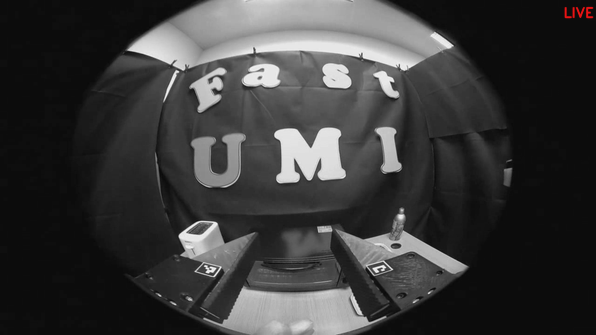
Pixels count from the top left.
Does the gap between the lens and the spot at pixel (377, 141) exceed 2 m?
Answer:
No
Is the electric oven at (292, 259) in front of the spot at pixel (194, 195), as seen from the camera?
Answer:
Yes
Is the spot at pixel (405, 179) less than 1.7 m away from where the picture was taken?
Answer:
Yes
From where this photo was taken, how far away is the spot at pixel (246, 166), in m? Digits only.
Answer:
0.667
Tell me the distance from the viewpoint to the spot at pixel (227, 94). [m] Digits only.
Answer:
0.663
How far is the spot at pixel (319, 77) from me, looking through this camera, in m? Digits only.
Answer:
0.695
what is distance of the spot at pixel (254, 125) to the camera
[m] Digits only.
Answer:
0.678
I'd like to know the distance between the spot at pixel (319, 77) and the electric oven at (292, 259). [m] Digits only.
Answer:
0.947
